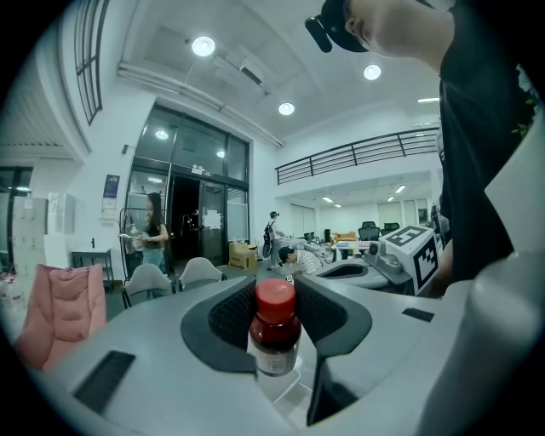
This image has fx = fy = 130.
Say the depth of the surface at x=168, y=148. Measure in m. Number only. 2.76
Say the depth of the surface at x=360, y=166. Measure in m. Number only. 3.65
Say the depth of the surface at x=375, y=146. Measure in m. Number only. 3.35
